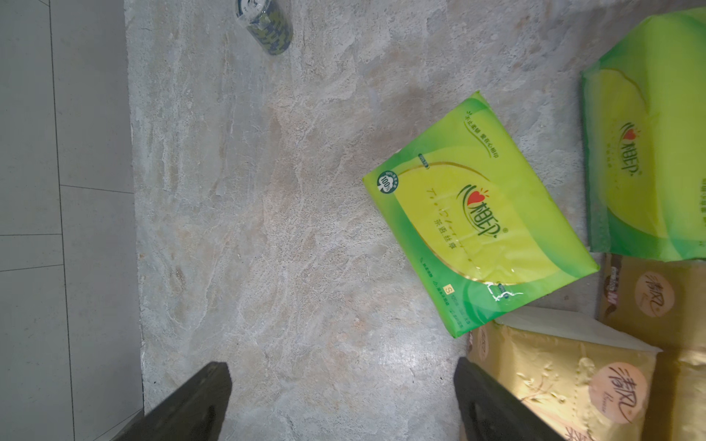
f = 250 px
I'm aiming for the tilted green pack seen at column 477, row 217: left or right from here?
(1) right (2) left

1

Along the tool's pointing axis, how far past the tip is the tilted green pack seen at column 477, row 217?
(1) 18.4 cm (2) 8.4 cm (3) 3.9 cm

2

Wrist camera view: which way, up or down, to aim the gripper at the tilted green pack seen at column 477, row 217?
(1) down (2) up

2

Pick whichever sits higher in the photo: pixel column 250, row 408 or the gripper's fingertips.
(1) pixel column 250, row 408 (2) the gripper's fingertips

2

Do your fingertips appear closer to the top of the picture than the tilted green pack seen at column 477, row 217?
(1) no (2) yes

1

